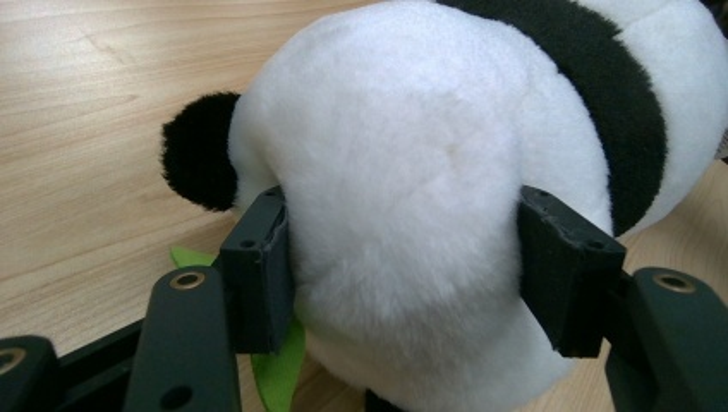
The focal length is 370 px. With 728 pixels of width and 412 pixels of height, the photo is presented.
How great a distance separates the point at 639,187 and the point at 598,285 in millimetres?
76

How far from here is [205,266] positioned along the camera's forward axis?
0.241 feet

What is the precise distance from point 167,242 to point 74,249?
0.030 meters

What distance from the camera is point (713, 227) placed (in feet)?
1.048

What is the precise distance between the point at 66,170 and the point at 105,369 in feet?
0.395

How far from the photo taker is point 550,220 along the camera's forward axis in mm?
75

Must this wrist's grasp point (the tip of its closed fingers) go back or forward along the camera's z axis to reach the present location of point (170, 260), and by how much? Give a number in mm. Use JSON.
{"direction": "forward", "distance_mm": 31}

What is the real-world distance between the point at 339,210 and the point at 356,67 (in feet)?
0.123

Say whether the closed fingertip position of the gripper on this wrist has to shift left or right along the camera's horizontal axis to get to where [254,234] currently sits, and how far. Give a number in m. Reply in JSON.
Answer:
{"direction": "left", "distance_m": 0.032}

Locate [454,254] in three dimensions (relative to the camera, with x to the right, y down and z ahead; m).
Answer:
(0.019, 0.010, 0.080)

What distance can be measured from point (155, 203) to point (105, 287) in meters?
0.039

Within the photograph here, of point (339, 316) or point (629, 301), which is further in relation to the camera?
point (339, 316)

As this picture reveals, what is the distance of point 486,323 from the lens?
8.1 cm

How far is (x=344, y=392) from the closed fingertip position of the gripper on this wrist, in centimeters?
7.4

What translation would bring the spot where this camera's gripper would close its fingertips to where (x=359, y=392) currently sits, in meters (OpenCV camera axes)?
(-0.012, 0.068, 0.028)

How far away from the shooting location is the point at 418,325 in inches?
3.52

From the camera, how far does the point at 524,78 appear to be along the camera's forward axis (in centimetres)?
10.6

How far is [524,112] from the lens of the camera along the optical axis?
104 mm

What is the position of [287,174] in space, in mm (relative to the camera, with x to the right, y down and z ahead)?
(-18, -8, 89)

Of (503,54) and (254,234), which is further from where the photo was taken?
(503,54)

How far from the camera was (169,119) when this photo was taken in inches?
7.11

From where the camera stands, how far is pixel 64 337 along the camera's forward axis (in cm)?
11.7

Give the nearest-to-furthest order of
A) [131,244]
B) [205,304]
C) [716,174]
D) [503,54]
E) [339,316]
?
[205,304] → [339,316] → [503,54] → [131,244] → [716,174]

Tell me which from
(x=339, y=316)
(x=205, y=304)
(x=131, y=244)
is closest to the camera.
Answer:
(x=205, y=304)

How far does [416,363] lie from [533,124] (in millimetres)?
70

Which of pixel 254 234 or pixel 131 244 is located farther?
pixel 131 244

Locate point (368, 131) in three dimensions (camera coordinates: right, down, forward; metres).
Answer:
(0.001, -0.018, 0.091)
